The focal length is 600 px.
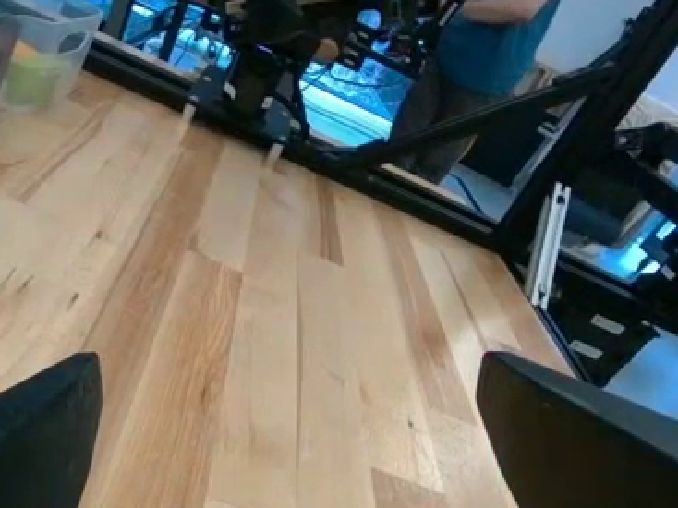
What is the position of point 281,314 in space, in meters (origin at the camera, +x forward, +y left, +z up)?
(0.410, 0.040, -0.042)

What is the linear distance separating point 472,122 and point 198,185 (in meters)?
0.334

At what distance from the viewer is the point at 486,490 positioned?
36.0 cm

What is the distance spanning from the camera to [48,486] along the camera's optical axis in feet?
0.251

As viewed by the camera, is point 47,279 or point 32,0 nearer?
point 47,279

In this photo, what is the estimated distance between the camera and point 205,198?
508mm

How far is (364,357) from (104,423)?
20.3 centimetres

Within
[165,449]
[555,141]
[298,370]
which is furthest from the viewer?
[555,141]

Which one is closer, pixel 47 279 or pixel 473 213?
pixel 47 279

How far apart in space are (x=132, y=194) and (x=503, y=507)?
332mm

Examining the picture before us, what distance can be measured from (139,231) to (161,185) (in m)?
0.088

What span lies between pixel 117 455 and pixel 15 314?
0.096 meters

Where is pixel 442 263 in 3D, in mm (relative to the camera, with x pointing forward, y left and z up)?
(655, -106, -10)

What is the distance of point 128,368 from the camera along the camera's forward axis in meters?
0.292

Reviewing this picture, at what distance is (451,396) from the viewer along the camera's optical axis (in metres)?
0.431

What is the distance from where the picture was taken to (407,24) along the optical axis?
19.67 inches

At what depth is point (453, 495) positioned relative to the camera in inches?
13.39

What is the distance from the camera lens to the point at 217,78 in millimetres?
707

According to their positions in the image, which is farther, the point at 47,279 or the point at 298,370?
the point at 298,370

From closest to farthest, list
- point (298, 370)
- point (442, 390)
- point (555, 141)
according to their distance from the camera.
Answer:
1. point (298, 370)
2. point (442, 390)
3. point (555, 141)

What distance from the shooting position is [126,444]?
0.831 feet

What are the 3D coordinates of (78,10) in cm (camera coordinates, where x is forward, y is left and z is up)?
(56.8, 25.8, 24.3)

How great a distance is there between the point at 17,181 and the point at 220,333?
180mm
